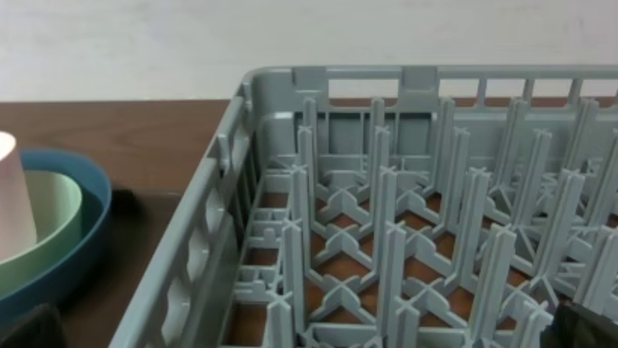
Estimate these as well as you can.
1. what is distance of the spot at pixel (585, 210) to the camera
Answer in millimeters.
364
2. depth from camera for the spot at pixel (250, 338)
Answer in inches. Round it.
12
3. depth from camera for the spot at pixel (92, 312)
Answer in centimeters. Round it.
32
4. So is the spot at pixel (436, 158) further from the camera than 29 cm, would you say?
yep
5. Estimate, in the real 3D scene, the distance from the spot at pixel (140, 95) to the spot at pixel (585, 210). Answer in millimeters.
508
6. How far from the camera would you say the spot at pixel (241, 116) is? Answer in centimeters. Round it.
37
